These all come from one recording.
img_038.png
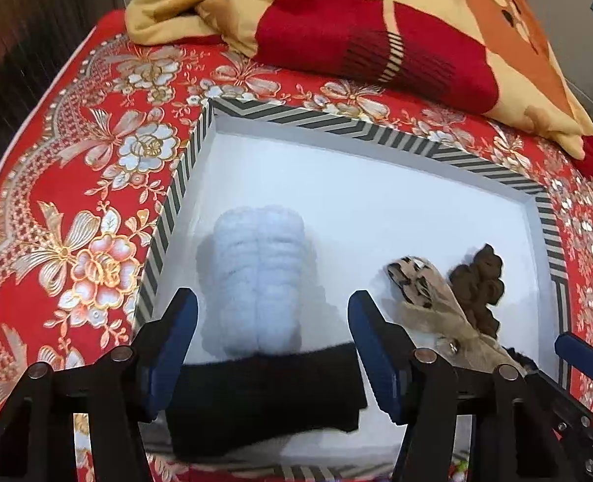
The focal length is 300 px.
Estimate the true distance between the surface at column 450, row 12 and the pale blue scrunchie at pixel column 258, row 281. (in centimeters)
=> It comes to 38.0 cm.
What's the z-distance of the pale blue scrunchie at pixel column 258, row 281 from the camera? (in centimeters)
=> Its depth is about 14.7 cm.
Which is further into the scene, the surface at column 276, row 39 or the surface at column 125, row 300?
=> The surface at column 276, row 39, by depth.
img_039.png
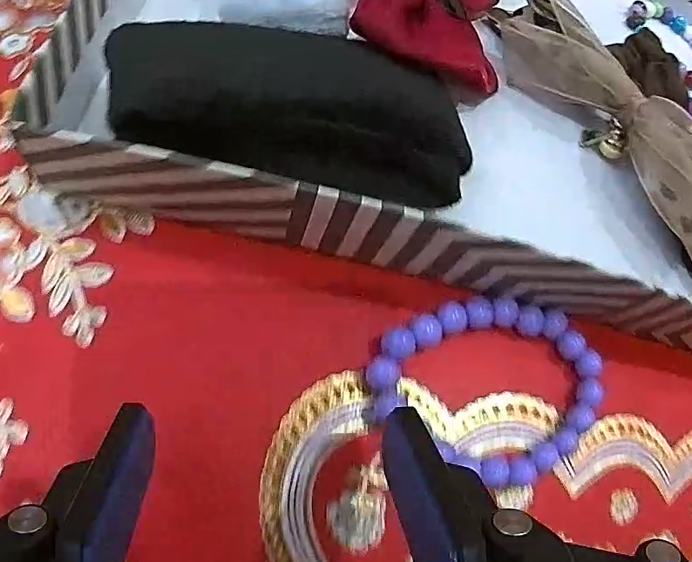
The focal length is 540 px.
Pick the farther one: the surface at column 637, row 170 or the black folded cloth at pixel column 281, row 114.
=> The surface at column 637, row 170, it's more distant.
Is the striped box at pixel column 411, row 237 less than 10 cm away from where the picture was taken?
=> Nope
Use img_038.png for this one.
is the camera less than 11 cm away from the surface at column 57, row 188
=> Nope
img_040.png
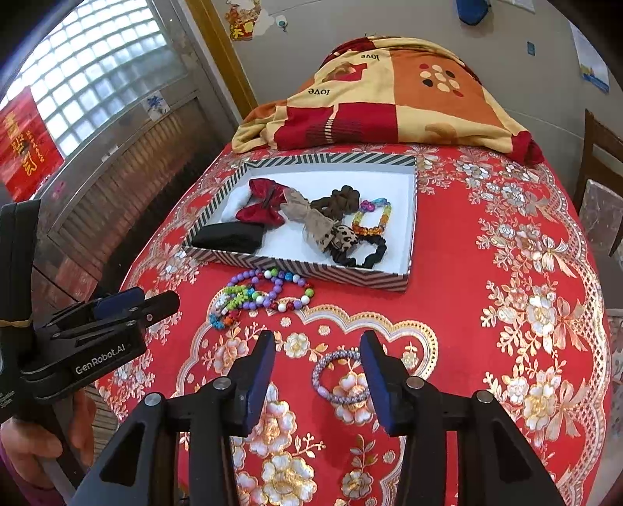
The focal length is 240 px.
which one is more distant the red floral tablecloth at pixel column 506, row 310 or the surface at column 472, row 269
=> Looks like the surface at column 472, row 269.
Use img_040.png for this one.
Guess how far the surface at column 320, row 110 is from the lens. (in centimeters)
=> The depth is 46.9 cm.
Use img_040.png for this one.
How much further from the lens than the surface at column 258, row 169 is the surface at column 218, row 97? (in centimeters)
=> By about 19.6 cm.
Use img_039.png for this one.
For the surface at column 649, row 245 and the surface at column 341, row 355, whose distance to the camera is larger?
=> That would be the surface at column 649, row 245.
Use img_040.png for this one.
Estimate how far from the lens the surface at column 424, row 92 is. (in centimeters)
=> 37.6 cm, roughly.
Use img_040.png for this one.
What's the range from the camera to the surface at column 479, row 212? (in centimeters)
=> It's roughly 27.5 cm from the lens.
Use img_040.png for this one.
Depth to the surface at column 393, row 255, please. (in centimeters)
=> 27.3 cm.
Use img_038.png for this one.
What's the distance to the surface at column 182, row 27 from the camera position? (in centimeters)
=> Close to 25.6 cm.
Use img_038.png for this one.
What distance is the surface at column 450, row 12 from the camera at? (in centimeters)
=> 25.7 cm, roughly.
